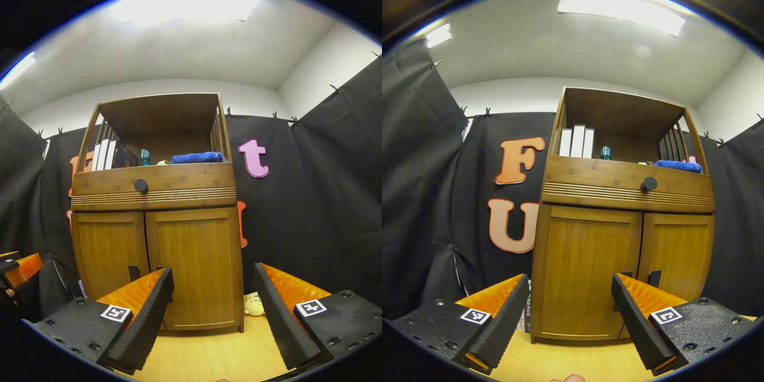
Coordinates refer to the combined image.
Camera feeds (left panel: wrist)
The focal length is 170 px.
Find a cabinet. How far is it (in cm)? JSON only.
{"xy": [157, 212], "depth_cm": 48.6}
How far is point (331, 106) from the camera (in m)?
0.760
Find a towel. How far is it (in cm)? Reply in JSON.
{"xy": [197, 157], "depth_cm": 55.7}
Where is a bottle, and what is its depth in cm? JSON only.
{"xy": [144, 157], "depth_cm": 78.9}
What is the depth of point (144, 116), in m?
0.728
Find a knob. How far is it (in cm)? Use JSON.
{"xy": [140, 185], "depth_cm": 46.1}
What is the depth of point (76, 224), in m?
0.454
